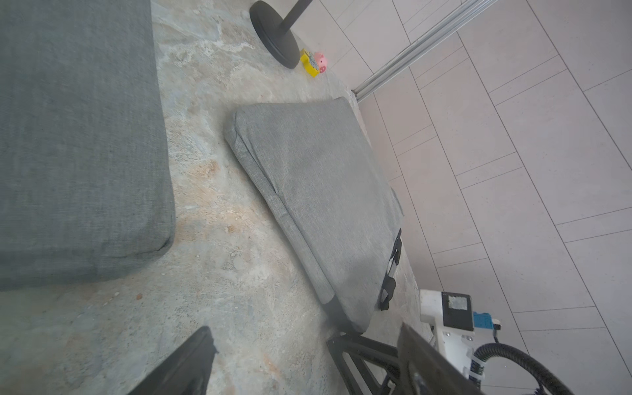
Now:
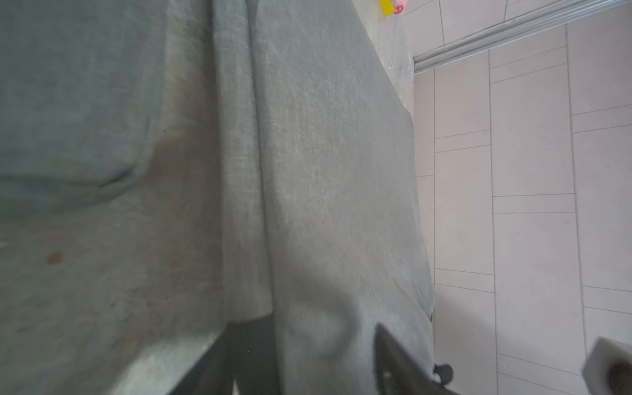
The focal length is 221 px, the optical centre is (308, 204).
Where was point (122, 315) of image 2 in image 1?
[175, 323]
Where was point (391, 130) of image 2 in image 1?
[338, 158]
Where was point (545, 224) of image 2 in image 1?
[505, 184]
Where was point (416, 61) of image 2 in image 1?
[356, 92]
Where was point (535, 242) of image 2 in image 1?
[502, 202]
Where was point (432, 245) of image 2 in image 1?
[423, 235]
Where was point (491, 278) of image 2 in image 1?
[481, 246]
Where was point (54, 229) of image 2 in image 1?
[136, 282]
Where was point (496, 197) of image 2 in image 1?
[458, 175]
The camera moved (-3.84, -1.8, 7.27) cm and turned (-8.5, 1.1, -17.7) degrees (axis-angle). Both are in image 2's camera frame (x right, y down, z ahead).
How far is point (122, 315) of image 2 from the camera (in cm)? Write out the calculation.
Match in image 1: (175, 323)
Lens distortion: small, but non-square pixels can throw off triangulation
Depth by eye ≈ 8.6 cm
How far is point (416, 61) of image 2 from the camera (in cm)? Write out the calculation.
Match in image 1: (356, 92)
Lens distortion: small, but non-square pixels can throw off triangulation
Depth by eye ≈ 64.2 cm
